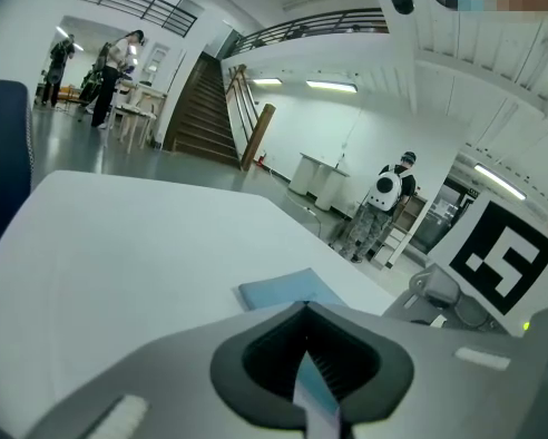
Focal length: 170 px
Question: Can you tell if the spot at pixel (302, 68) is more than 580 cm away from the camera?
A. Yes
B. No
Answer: B

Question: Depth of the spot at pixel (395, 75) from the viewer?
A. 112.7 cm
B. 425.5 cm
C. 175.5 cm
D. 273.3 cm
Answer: C

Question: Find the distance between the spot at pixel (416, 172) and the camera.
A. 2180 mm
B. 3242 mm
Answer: A

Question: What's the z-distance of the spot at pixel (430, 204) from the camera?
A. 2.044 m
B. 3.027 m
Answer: A

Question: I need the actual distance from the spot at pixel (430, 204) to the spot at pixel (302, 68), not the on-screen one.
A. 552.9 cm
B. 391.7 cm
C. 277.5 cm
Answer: B

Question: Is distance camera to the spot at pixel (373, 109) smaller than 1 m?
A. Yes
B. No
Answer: B

